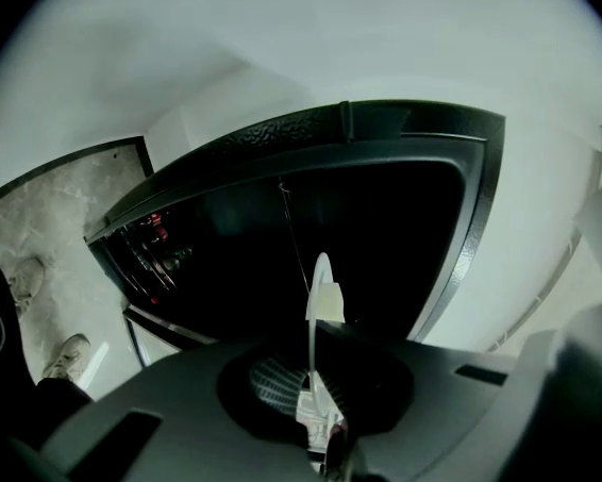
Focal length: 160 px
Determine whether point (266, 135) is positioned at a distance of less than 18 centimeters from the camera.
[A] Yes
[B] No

A

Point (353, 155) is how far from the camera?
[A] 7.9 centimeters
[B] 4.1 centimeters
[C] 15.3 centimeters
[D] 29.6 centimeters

A

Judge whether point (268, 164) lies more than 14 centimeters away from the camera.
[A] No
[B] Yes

A

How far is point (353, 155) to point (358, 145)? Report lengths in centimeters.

0.6 centimeters

